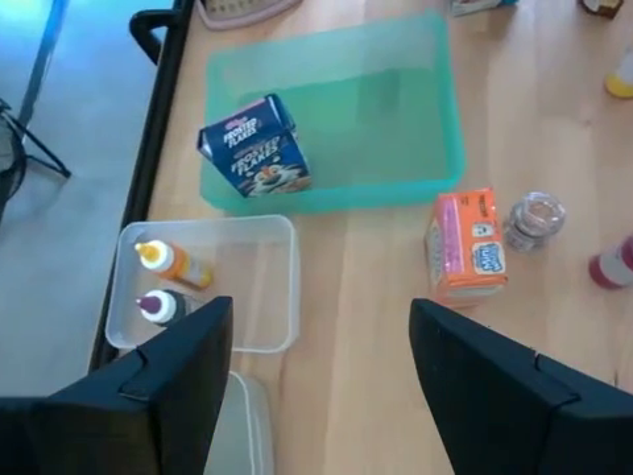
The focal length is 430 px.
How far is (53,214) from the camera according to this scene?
1537 mm

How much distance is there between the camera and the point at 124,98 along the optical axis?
5.373ft

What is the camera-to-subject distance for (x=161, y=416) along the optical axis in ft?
0.194

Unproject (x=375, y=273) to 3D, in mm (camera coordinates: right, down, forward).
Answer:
(58, 37, 437)

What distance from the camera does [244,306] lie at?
0.449 meters

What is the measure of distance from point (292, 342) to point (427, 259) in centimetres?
15.4

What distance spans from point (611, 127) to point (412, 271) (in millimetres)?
240

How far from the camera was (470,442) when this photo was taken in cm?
8.1

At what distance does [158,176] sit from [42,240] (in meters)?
1.300

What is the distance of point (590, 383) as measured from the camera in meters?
0.068

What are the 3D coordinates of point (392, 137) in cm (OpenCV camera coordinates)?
(8.2, -10.9, 47.8)

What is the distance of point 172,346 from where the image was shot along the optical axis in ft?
0.243

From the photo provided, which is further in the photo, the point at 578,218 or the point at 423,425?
the point at 578,218

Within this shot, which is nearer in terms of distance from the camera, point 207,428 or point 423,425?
point 207,428

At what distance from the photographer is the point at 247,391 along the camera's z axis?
1.137 feet

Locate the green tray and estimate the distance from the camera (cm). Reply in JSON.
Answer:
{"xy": [330, 118], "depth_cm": 49.9}

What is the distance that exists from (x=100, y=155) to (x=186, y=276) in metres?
1.404

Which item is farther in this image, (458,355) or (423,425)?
(423,425)
